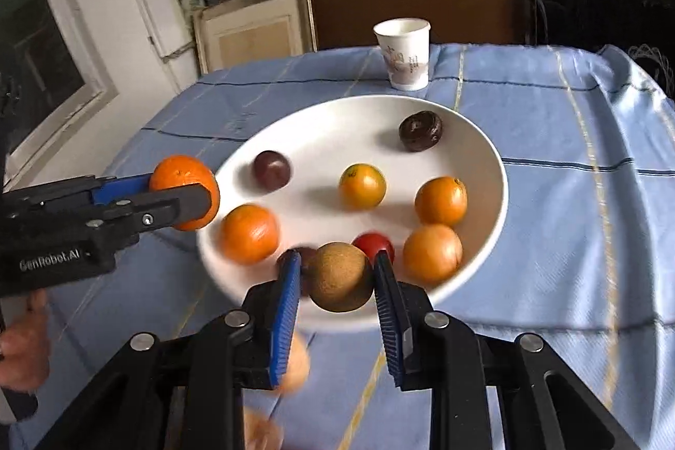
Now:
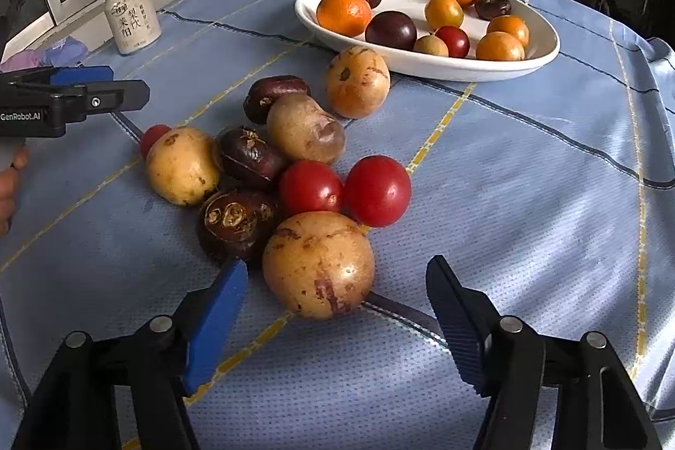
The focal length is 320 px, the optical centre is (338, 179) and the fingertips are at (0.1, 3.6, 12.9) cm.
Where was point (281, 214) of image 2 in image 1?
out of view
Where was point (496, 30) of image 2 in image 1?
[426, 222]
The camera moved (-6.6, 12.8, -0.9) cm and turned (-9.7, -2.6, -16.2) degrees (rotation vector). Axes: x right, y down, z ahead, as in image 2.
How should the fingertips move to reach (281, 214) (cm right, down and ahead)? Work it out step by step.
Same point in image 1: out of view, so can't triangulate
Depth by eye ≈ 14.5 cm
Right of the camera = (x − centre x) × depth / focal length = (281 − 338) × 14.5 / 320 = -2.6 cm
Down from the camera = (y − centre y) × depth / focal length = (214 − 179) × 14.5 / 320 = 1.6 cm
Offset = (right, down, depth) − fingertips = (-2.6, 1.6, 14.5) − (0.1, 3.6, 12.9) = (-2.7, -2.0, 1.6) cm
Between the fingers? no
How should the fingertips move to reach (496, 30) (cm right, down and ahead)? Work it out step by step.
Same point in image 1: (426, 222)
Lens distortion: too large to triangulate
Depth by eye ≈ 22.5 cm
Right of the camera ≈ 13.4 cm
Down from the camera ≈ -12.6 cm
Offset = (right, down, depth) − fingertips = (13.4, -12.6, 22.5) − (0.1, 3.6, 12.9) = (13.3, -16.2, 9.6) cm
Between the fingers? no
